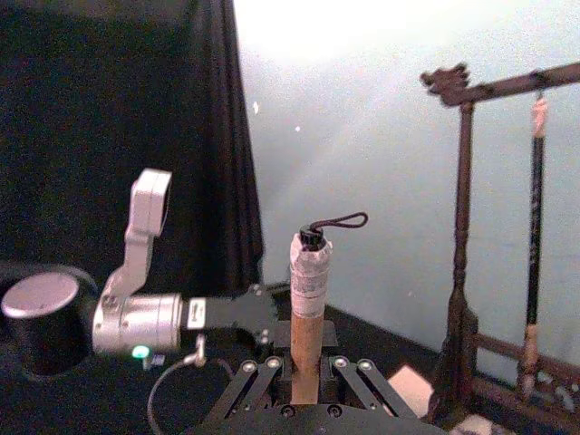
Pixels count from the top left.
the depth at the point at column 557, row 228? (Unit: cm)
38.6cm.

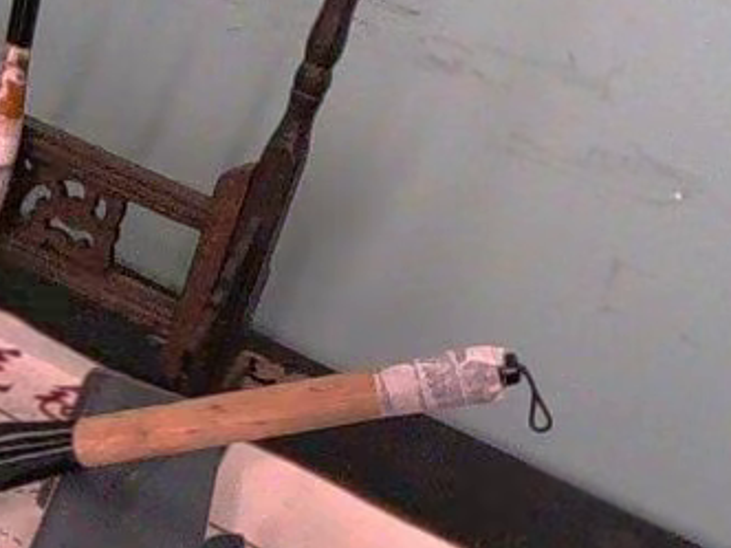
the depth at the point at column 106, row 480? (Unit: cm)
24.2cm.

